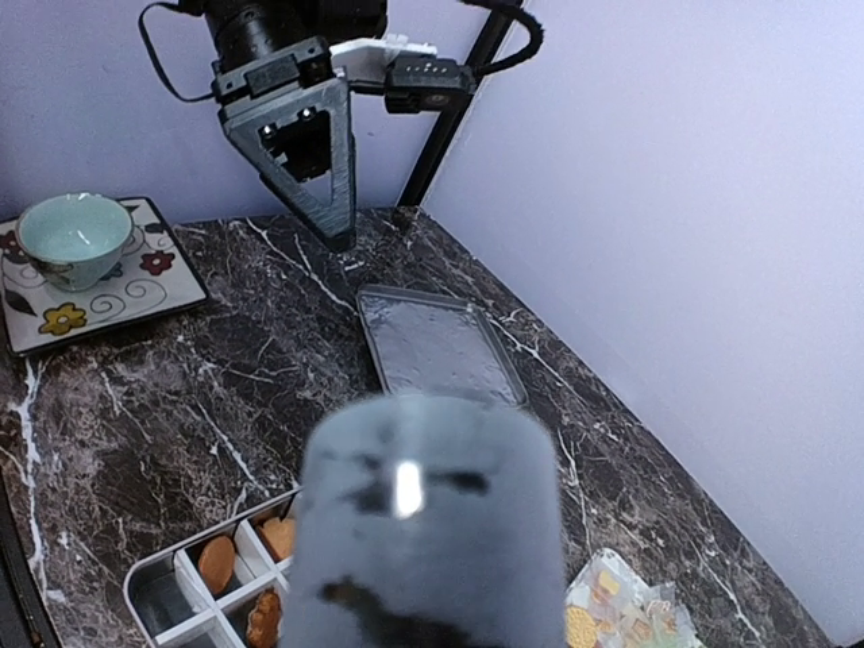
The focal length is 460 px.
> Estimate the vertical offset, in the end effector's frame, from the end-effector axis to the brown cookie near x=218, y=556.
down by 0.147 metres
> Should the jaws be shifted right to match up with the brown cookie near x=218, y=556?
no
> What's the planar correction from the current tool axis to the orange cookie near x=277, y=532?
left by 0.098 metres and down by 0.163 metres
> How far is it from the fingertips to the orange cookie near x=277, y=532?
0.232 metres
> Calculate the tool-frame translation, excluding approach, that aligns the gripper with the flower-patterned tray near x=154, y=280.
left by 0.274 metres and down by 0.053 metres
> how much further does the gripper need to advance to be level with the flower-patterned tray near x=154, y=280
0.337 metres
